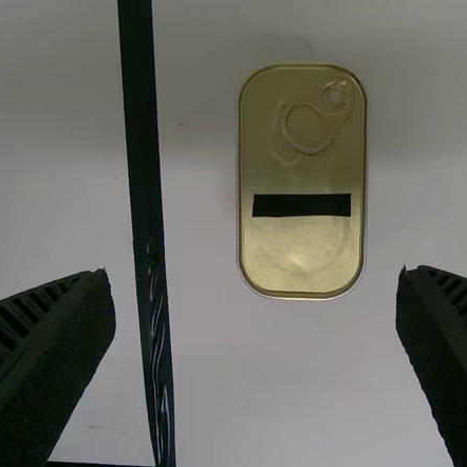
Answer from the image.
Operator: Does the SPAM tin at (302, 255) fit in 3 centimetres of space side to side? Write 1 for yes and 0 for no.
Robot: 0
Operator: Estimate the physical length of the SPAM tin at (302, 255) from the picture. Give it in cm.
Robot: roughly 10.0 centimetres
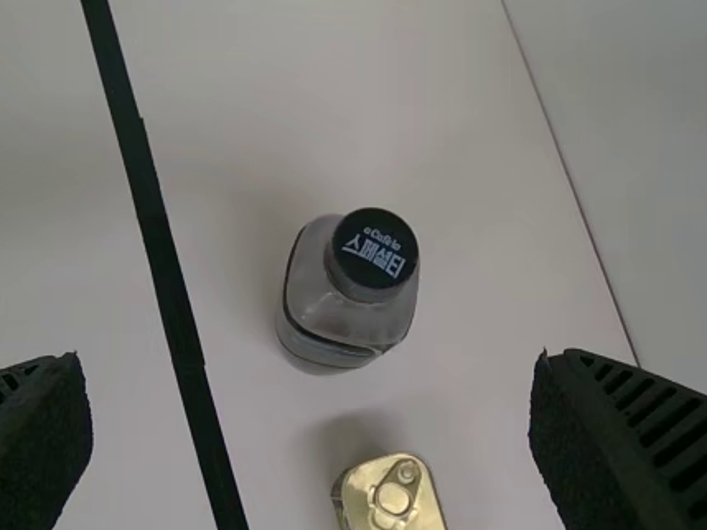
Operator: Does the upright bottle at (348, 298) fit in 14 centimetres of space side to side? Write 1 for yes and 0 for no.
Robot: 1
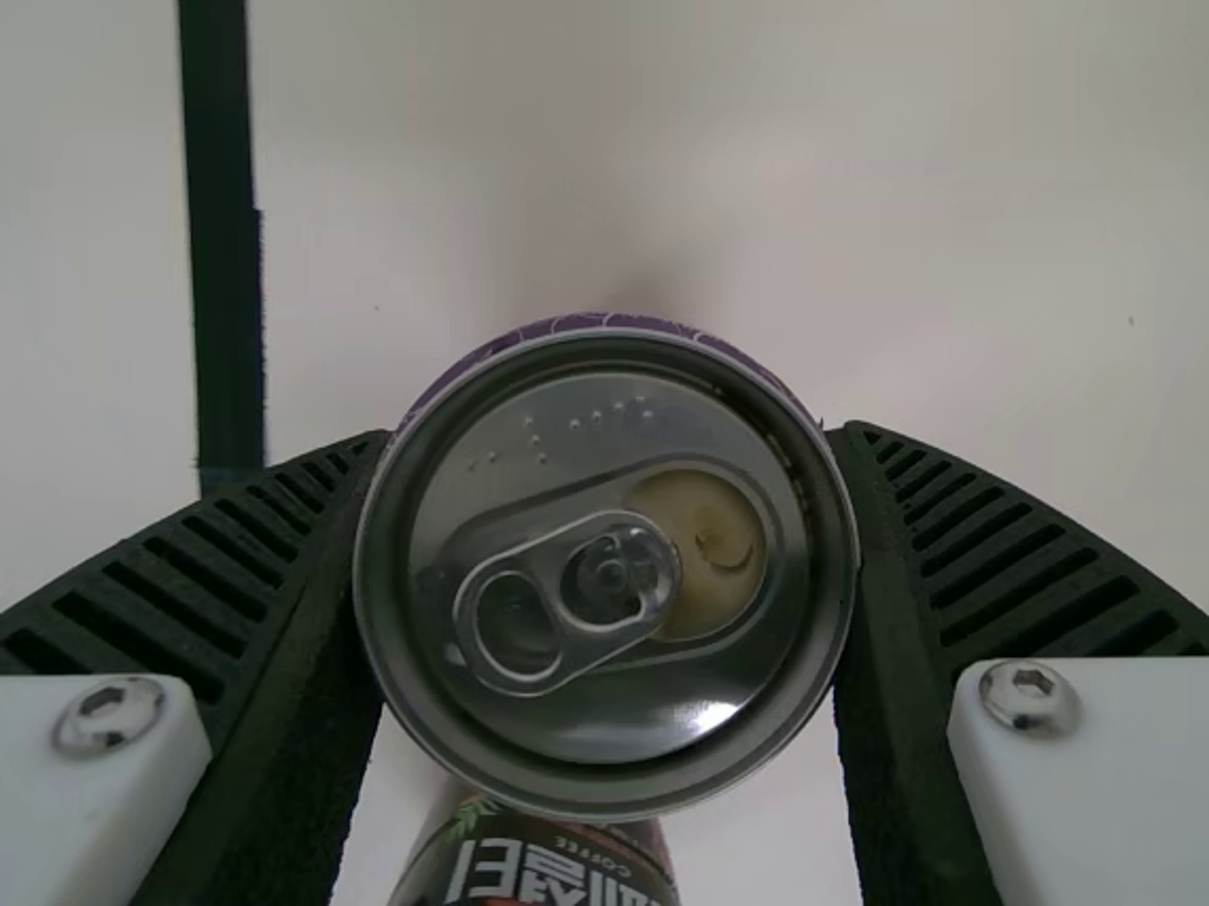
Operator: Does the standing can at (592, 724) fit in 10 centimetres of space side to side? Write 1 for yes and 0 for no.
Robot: 1
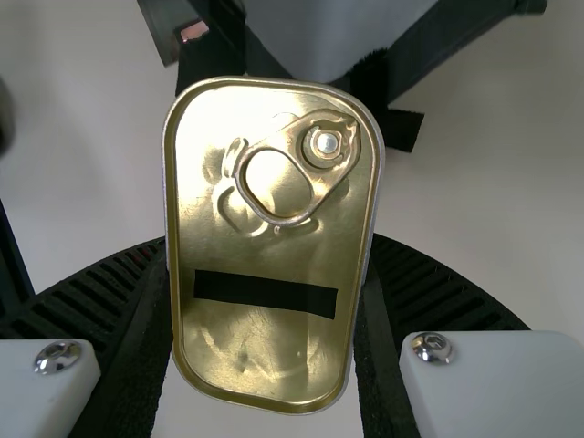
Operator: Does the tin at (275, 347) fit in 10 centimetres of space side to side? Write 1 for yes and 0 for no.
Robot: 1
